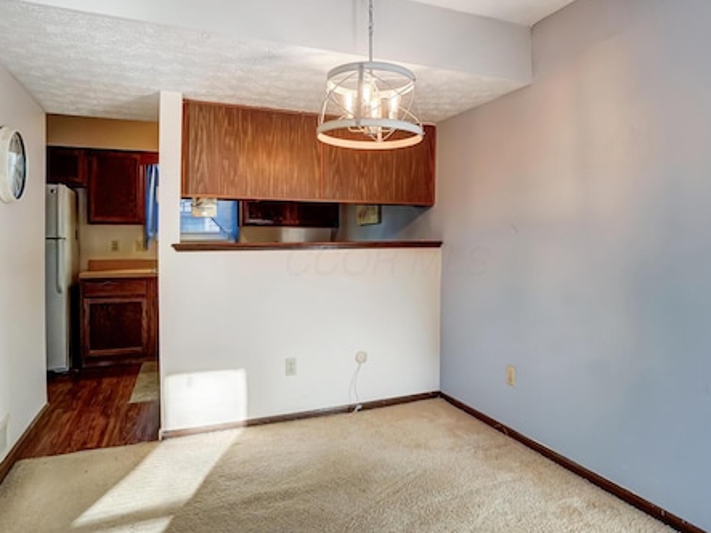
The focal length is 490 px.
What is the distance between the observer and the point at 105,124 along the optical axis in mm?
4985

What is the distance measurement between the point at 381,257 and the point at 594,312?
5.31ft

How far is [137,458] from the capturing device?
2.88 m

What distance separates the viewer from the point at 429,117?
12.1 feet

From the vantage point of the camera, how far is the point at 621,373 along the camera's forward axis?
2306mm

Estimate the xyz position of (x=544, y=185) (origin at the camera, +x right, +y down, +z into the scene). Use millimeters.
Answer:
(1096, -468, 2749)

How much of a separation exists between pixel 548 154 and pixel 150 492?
8.97 ft

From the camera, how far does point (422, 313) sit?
3819 mm

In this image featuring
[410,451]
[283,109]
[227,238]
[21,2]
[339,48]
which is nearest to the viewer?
[21,2]

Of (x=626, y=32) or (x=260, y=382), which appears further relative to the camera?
(x=260, y=382)

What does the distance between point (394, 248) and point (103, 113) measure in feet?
7.54

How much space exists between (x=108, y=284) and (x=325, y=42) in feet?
11.4

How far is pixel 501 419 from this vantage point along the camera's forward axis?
10.4 ft

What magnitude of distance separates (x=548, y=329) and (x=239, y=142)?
2.31 m

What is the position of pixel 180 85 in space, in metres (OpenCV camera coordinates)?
(-1.02, -1.07, 2.95)

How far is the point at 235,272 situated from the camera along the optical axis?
3275 mm

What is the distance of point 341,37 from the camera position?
2405mm

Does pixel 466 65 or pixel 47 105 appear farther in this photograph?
pixel 47 105

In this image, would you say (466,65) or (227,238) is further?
(227,238)

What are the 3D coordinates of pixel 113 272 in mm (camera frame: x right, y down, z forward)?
(-2331, 51, 4917)

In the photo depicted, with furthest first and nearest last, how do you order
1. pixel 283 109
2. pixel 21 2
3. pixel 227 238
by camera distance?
pixel 227 238
pixel 283 109
pixel 21 2

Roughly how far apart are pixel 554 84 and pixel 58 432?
3696mm

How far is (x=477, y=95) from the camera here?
306 centimetres
